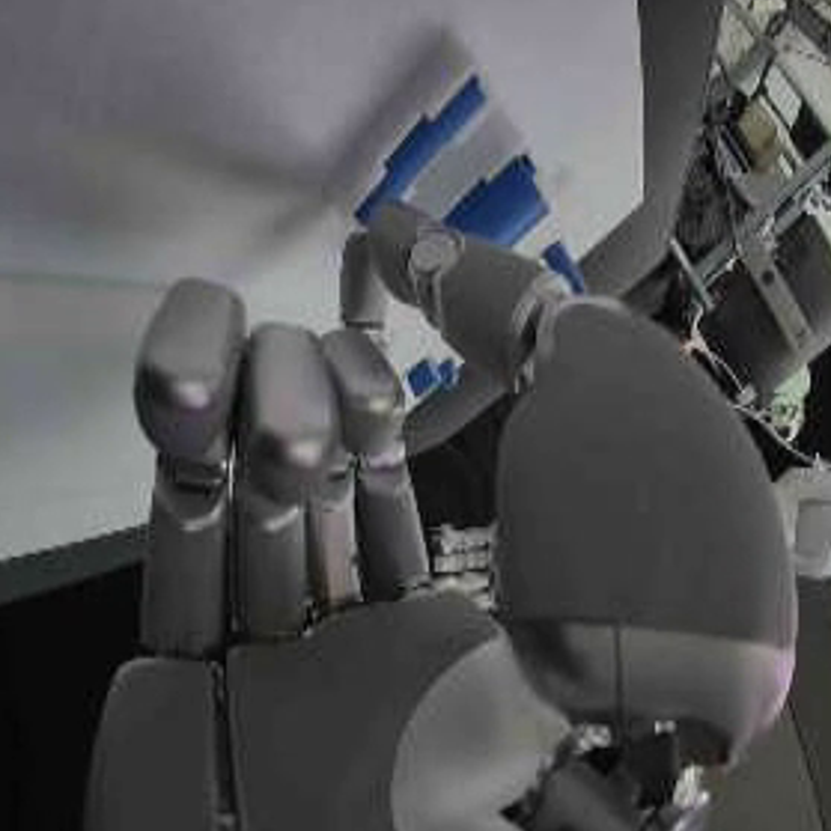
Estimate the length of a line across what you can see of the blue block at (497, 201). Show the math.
True size ~ 2.2 cm
Edge pixels: (480, 184), (527, 230)
Size in pixels = sqrt((527 - 480)**2 + (230 - 184)**2) = 66 px
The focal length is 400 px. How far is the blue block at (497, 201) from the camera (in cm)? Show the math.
Distance = focal length * true size / size in pixels = 400 * 2.2 / 66 = 13.3 cm
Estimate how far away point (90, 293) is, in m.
0.095
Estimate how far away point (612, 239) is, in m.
0.355
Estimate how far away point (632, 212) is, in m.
0.328
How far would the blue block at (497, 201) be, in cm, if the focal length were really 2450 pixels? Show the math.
Distance = focal length * true size / size in pixels = 2450 * 2.2 / 66 = 81.7 cm
